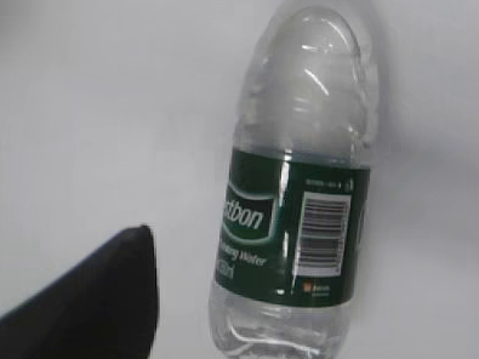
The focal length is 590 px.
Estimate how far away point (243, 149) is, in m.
0.23
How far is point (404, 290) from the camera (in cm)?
27.7
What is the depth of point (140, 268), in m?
0.11
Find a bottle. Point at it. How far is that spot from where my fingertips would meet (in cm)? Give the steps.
Where the fingertips would meet: pixel (322, 267), depth ≈ 12.0 cm
Bottle: pixel (291, 228), depth ≈ 22.2 cm
Forward = object depth − fingertip depth = 22.2 − 12.0 = 10.2 cm
Right of the fingertips ≈ -1.0 cm
Down from the fingertips ≈ 1.2 cm
Total distance = √(forward² + right² + down²) = √(10.2² + (-1.0)² + 1.2²) = 10.3 cm
